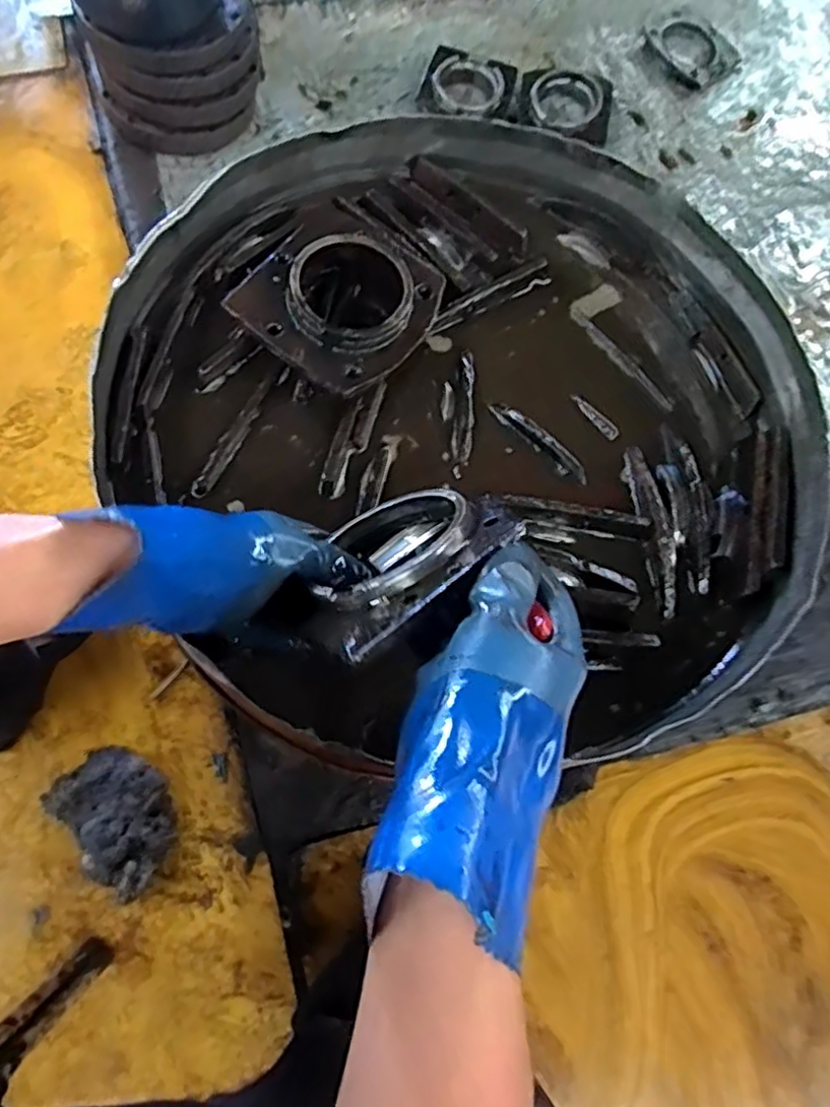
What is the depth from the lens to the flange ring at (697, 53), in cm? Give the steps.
Opposite edges: (669, 18), (716, 83)
Real size across the view ~ 14.7 cm
Size in the image = sqrt((716 - 669)**2 + (83 - 18)**2) = 80 px
Focal length ~ 670 px
Depth = focal length * real size / size in the image = 670 * 14.7 / 80 = 123.1 cm
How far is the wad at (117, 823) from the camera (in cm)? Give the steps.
Opposite edges: (63, 774), (150, 885)
Real size across the view ~ 16.6 cm
Size in the image = sqrt((150 - 63)**2 + (885 - 774)**2) = 141 px
Depth = focal length * real size / size in the image = 670 * 16.6 / 141 = 78.9 cm
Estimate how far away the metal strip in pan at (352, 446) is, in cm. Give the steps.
Opposite edges: (380, 381), (331, 500)
Real size across the view ~ 11.0 cm
Size in the image = sqrt((380 - 331)**2 + (500 - 381)**2) = 129 px
Depth = focal length * real size / size in the image = 670 * 11.0 / 129 = 57.1 cm
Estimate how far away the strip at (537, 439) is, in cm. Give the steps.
Opposite edges: (495, 403), (587, 482)
Real size across the view ~ 10.6 cm
Size in the image = sqrt((587 - 495)**2 + (482 - 403)**2) = 121 px
Depth = focal length * real size / size in the image = 670 * 10.6 / 121 = 58.7 cm
